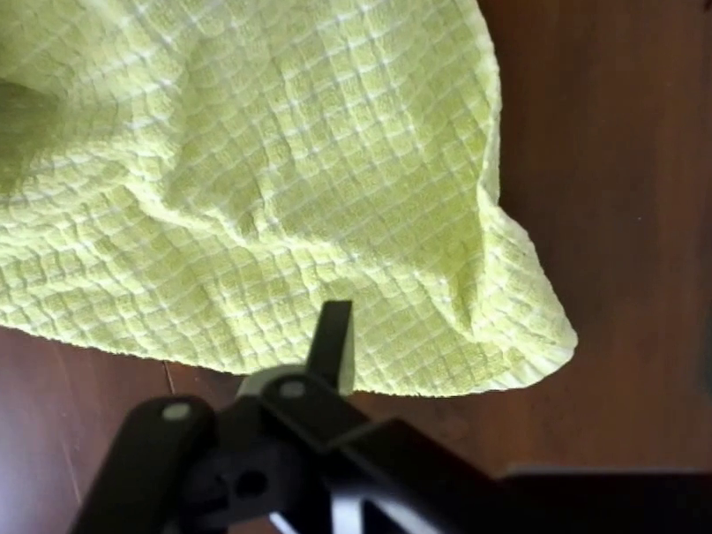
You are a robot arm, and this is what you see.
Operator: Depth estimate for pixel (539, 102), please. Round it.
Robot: 27 cm, roughly.
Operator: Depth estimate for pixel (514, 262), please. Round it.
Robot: 25 cm, roughly.
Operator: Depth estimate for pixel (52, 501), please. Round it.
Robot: 38 cm, roughly.
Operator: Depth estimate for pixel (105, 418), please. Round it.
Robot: 35 cm, roughly.
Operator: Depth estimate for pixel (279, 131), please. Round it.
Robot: 25 cm, roughly.
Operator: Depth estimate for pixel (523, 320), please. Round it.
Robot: 26 cm, roughly.
